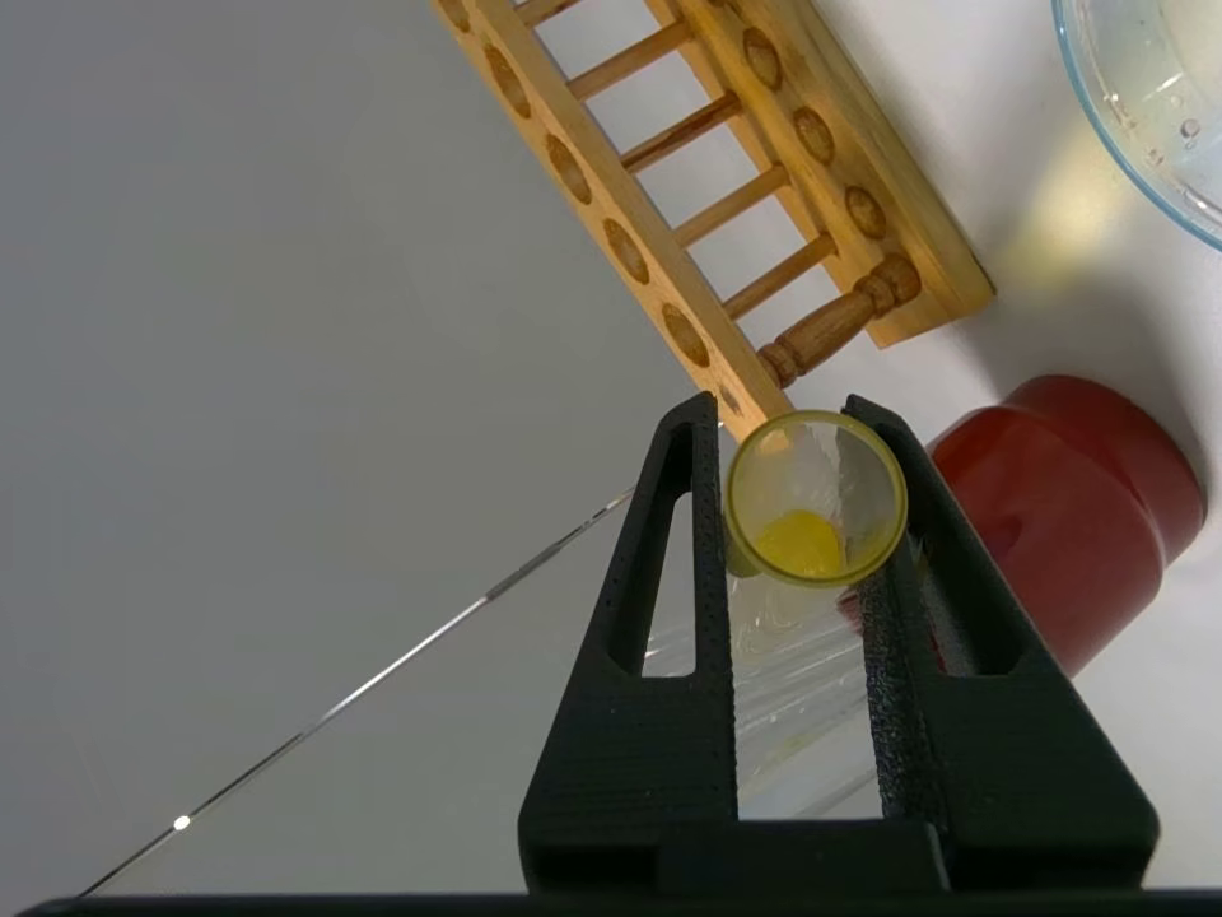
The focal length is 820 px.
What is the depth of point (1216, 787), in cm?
33.6
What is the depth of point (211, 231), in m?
0.40
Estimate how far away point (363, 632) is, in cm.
40.9
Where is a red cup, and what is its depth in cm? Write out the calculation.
Location: (1064, 469)
Edge pixels: (1016, 391), (1148, 603)
Size in the image = √((1148 - 1016)² + (603 - 391)²) = 250 px
Actual size ≈ 7.2 cm
Depth = focal length × actual size / size in the image = 820 × 7.2 / 250 = 23.6 cm
